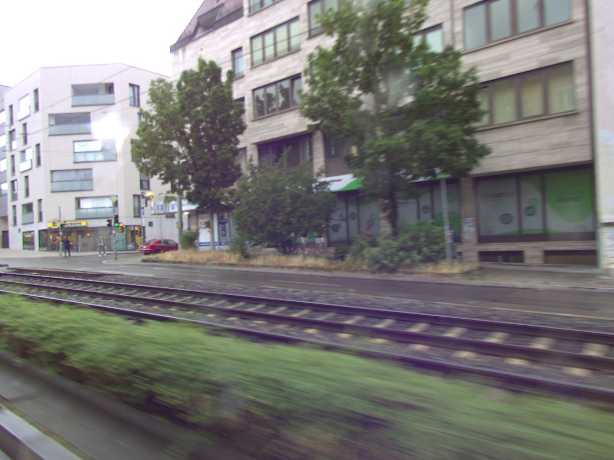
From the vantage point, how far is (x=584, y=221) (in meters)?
18.0

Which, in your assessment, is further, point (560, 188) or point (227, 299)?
point (560, 188)

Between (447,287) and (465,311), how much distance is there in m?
6.62

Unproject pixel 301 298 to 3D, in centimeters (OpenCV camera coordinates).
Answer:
(-14, 159, 1101)

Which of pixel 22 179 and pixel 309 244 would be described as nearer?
pixel 309 244

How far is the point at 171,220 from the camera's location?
50787mm

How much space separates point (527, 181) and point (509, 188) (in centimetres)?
70

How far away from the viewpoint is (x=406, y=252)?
649 inches

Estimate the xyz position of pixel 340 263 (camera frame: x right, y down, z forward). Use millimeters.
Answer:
(1295, 1288, 18196)

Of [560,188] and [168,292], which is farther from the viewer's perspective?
[560,188]

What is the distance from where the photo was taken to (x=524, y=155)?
1789 centimetres

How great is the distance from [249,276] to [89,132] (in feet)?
122

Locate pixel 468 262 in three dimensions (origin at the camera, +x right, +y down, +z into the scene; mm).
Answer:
(5643, 1130, 16535)

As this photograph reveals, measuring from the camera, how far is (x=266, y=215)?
789 inches

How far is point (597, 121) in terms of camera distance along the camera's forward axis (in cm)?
1419

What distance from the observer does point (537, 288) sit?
13.5m

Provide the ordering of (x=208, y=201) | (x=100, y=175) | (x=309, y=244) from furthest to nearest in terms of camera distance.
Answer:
(x=100, y=175) → (x=309, y=244) → (x=208, y=201)

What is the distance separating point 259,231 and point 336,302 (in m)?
11.0

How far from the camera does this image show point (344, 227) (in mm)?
24637

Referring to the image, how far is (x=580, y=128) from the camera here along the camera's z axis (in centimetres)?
1678

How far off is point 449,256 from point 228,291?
25.9ft

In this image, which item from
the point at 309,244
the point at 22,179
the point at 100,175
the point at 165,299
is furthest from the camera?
the point at 22,179

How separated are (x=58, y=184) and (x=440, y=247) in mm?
43145
